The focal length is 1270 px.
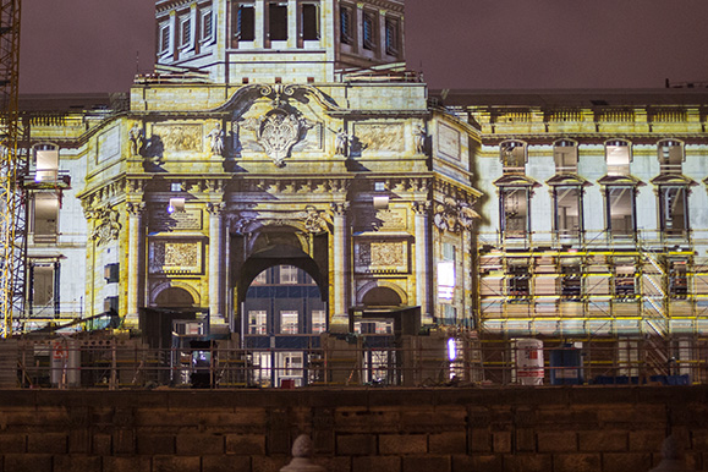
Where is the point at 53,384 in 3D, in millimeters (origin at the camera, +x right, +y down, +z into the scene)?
(-7878, 3893, 32857)

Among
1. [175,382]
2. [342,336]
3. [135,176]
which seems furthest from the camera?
[135,176]

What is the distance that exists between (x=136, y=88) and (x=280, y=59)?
8.73 metres

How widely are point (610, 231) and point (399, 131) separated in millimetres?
13153

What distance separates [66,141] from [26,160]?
2.34 metres

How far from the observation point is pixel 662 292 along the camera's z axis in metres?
58.4

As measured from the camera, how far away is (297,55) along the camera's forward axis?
66.7 m

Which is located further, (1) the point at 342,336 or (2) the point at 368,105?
(2) the point at 368,105

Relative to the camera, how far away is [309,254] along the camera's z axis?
59831 millimetres

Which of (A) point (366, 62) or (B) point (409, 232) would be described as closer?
(B) point (409, 232)

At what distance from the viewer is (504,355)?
1842 inches

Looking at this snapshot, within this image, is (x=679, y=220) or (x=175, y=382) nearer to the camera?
(x=175, y=382)

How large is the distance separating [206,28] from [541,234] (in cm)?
2147

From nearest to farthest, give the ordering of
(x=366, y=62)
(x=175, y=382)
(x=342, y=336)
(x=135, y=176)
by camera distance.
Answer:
(x=175, y=382)
(x=342, y=336)
(x=135, y=176)
(x=366, y=62)

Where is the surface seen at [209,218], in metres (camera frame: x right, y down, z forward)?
(-6.74, -0.83, 59.15)

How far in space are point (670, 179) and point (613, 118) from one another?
4327mm

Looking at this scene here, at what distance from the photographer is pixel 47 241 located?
65163mm

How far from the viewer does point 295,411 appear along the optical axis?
26.2 metres

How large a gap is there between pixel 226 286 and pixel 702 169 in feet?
86.0

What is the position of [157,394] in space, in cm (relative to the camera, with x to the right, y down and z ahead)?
(-406, 327, 2603)

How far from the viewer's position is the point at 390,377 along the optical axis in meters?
38.3

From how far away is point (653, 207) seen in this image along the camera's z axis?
67.1m

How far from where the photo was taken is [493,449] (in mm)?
26352
